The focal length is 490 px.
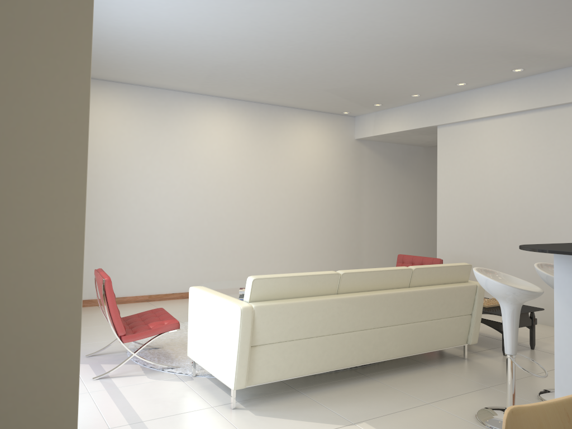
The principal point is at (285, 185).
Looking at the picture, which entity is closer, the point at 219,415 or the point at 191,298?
the point at 219,415

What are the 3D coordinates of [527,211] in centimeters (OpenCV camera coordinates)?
(317, 35, 651)

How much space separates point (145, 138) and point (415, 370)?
4973mm

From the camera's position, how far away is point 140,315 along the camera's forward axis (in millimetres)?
4760

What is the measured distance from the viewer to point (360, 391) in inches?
151

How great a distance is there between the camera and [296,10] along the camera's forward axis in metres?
4.46

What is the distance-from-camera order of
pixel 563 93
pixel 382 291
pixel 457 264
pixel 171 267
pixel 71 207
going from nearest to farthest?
1. pixel 71 207
2. pixel 382 291
3. pixel 457 264
4. pixel 563 93
5. pixel 171 267

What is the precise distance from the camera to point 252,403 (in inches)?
140

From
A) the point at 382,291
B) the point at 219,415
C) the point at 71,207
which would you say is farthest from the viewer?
the point at 382,291

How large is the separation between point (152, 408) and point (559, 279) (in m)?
2.81

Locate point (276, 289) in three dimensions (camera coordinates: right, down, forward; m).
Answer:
(-0.07, 0.75, 3.57)

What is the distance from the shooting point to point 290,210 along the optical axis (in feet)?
28.3

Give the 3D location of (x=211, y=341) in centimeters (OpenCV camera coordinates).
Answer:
(-56, 117, 371)

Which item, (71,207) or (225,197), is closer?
(71,207)

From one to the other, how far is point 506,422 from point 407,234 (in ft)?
29.8

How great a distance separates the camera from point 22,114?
132 cm

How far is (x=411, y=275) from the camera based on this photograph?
4.27 meters

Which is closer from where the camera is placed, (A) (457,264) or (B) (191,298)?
(B) (191,298)

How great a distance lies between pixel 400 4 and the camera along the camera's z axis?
4286 millimetres

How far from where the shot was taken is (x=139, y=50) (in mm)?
5698

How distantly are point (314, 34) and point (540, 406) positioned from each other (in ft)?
14.1

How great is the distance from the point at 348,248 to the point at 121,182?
4.33 meters

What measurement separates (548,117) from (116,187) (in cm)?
590
